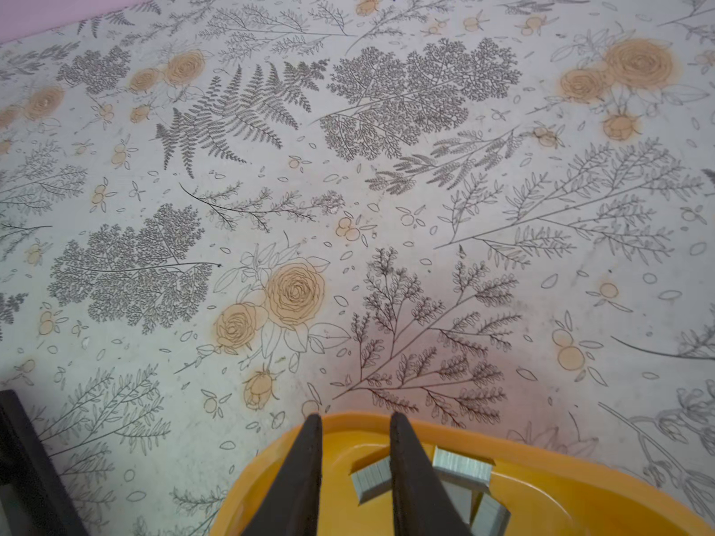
(1) The point at x=566, y=140 is how far from the camera? No need to be exact.
Solution: about 0.20m
(2) The point at x=524, y=114 is how far from the camera? No need to be exact.
Solution: about 0.21m
(3) The point at x=198, y=178 is how far from the camera? No need to be exact.
Solution: about 0.23m
(4) The point at x=120, y=438 is how far from the camera? No need to be exact.
Solution: about 0.18m
(5) The point at x=532, y=190 is how far from the camera? No need to be exact.
Solution: about 0.19m
(6) The point at x=31, y=518 is how far from the camera? No need to be exact.
Solution: about 0.16m
(7) Could you estimate how far the point at x=161, y=36 is from the camera? No need to be exact.
Solution: about 0.29m
(8) Determine the distance from the point at x=566, y=140 to the point at x=31, y=518. No need to be exact.
Solution: about 0.38m
